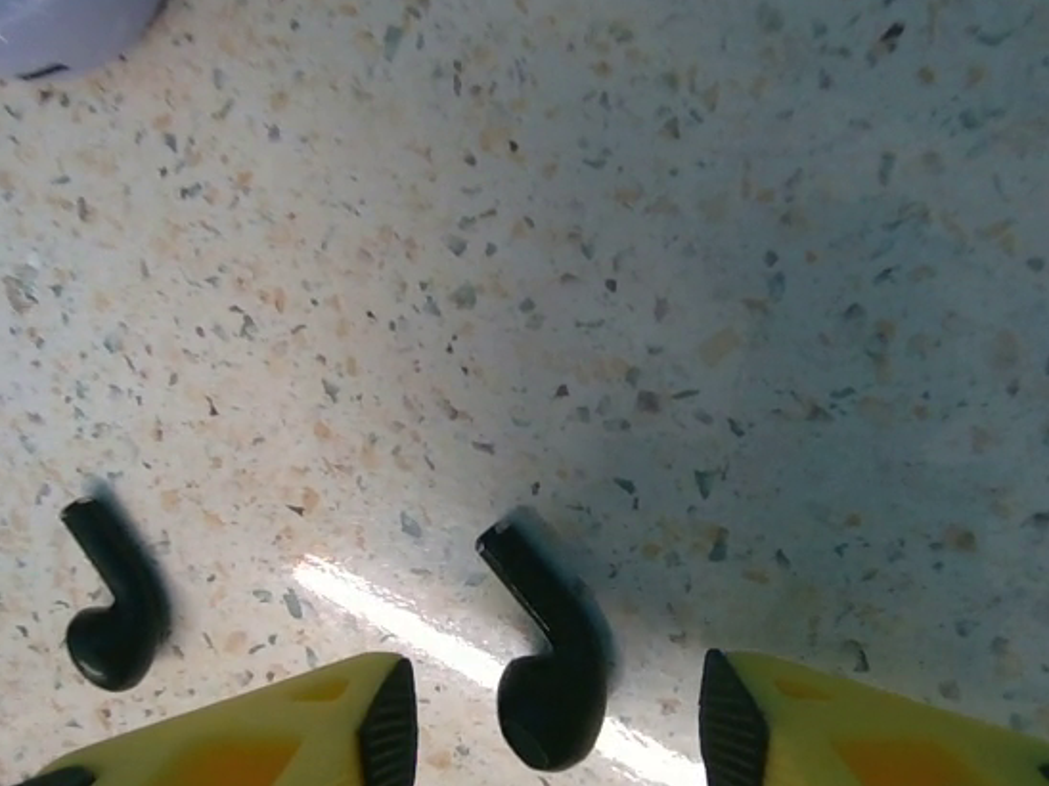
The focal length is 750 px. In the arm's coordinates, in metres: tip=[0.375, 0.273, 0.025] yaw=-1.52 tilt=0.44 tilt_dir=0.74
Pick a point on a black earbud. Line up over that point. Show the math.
Black earbud: at (550, 691)
Where the gripper would land: (576, 656)
Error right in the image: about -0.003 m
Error up in the image: about -0.005 m
Image right, in the arm's axes = (cos(yaw), sin(yaw)) = (cos(-1.52), sin(-1.52)) = (0.051, -0.999)
Image up, in the arm's axes = (-sin(yaw), cos(yaw)) = (0.999, 0.051)
Move = error right * image right + error up * image up = -0.003 * (0.051, -0.999) + (-0.005) * (0.999, 0.051) = (-0.005, 0.003) m
Target = tip + move = (0.375, 0.273) + (-0.005, 0.003) = (0.370, 0.276) m
Distance to move = sqrt((-0.005)^2 + 0.003^2) = 0.006 m
Lined up already (within 0.02 m)? 0.006 < 0.02, so yes
